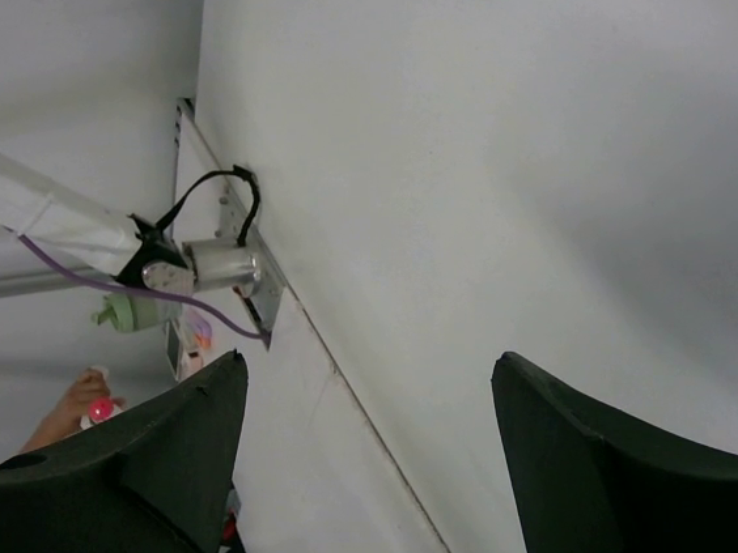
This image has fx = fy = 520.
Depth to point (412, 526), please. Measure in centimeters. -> 46.2 centimeters
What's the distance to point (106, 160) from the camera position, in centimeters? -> 86.8 centimeters
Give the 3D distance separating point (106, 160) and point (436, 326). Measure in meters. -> 0.719 meters
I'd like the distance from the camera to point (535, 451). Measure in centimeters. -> 10.9 centimeters
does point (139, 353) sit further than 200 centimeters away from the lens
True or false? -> false
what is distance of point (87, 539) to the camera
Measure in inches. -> 2.6 inches
